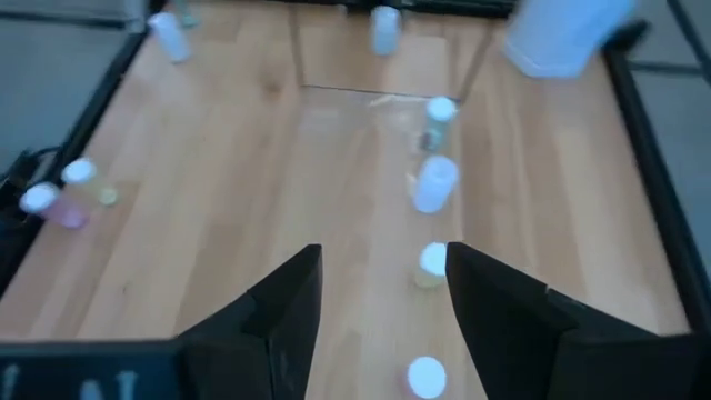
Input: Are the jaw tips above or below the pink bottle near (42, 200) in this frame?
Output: The jaw tips appear below the pink bottle near (42, 200) in the frame.
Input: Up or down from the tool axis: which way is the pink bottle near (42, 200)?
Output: To aim directly at the pink bottle near (42, 200), the end effector must shift, in its own frame, down.
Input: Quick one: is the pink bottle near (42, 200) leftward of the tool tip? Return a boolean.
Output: true
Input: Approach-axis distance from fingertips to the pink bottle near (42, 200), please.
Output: The forward offset of the pink bottle near (42, 200) from the gripper's fingertips along the tool axis is 0.239m.
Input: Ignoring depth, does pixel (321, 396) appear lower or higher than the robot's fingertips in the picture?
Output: Pixel (321, 396) is lower in the picture.
